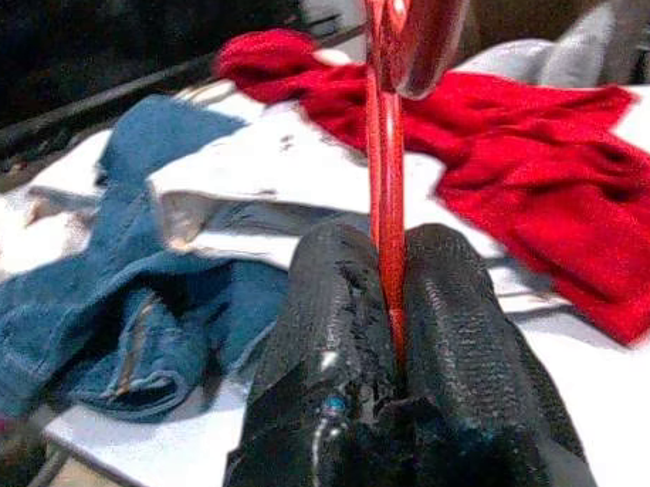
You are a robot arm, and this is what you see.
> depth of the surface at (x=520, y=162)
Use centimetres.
About 38 centimetres from the camera.
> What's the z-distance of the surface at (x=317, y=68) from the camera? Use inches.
Somewhere near 16 inches.
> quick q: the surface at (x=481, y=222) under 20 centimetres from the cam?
no
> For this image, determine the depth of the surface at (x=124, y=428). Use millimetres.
That's 368 millimetres.
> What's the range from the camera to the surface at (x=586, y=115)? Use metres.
About 0.51 metres.
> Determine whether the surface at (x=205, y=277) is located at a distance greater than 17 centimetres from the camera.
yes
